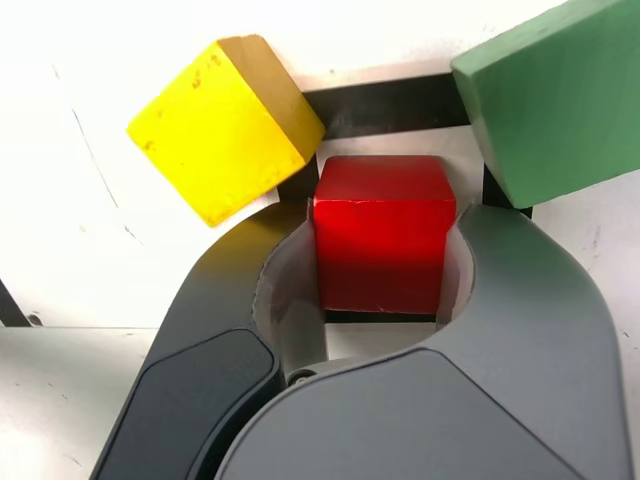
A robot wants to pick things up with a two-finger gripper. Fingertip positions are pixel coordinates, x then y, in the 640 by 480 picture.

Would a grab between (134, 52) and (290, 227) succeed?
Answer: Yes

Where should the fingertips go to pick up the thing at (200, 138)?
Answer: [[128, 79], [366, 159]]

